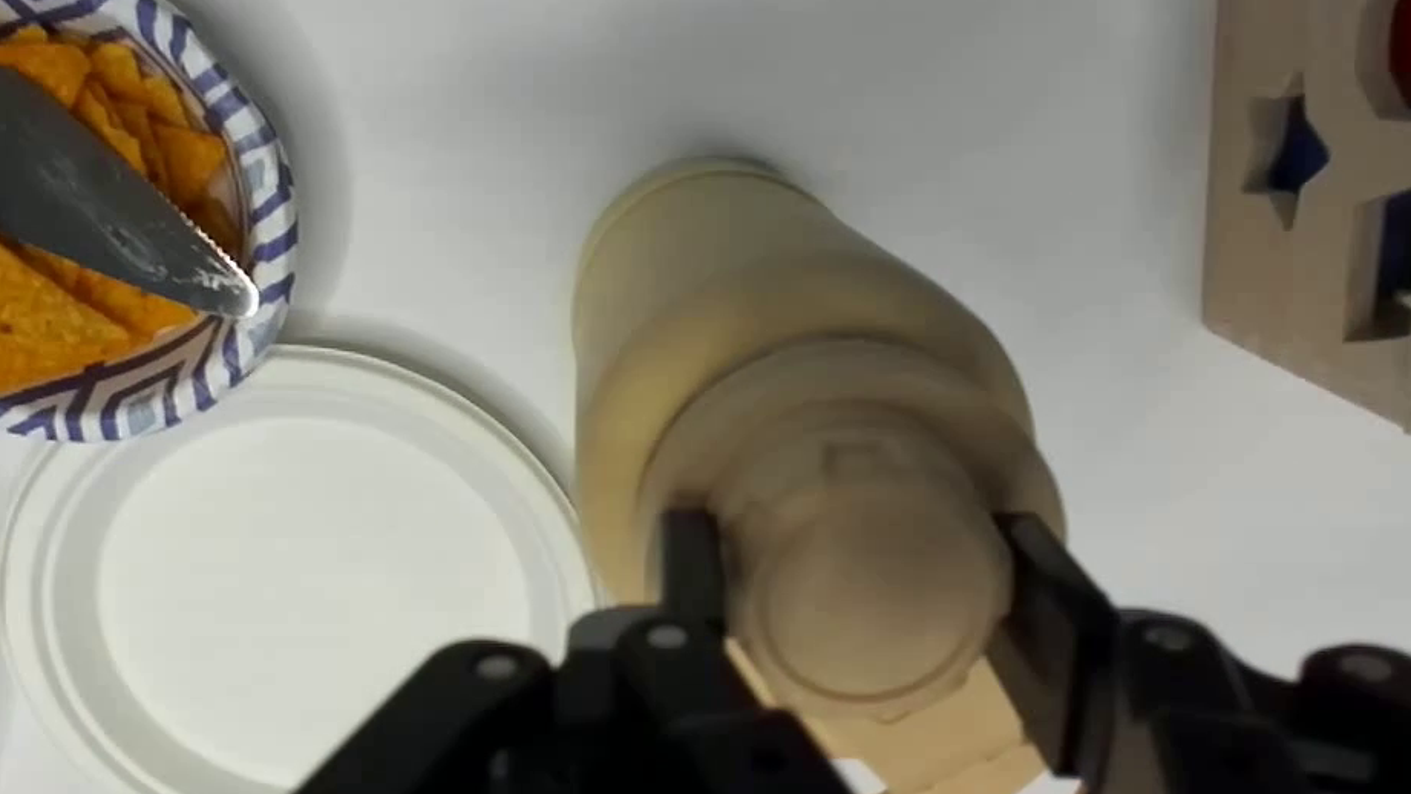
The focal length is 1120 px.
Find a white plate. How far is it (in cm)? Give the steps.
Pixel: (259, 554)
Edges: (30, 704), (515, 437)
Span in the image = sqrt((515 - 30)**2 + (704 - 437)**2) = 554 px
Physical span ~ 21.5 cm
Distance = focal length * physical span / span in the image = 1120 * 21.5 / 554 = 43.5 cm
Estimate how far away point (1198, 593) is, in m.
0.450
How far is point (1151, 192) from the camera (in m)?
0.389
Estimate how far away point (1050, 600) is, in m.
0.140
